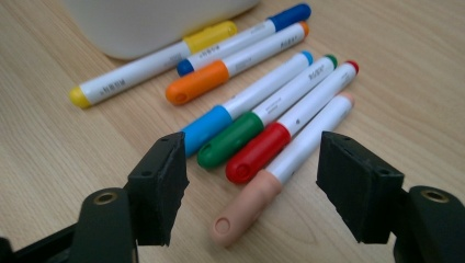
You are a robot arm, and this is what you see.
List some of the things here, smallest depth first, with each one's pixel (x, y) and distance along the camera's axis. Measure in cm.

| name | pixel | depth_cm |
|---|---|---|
| peach marker | [268, 183] | 13.6 |
| red marker | [259, 151] | 14.3 |
| green marker | [228, 141] | 14.6 |
| light blue marker | [219, 117] | 15.3 |
| white plastic container | [120, 29] | 15.4 |
| yellow marker | [94, 91] | 16.0 |
| orange marker | [186, 88] | 16.4 |

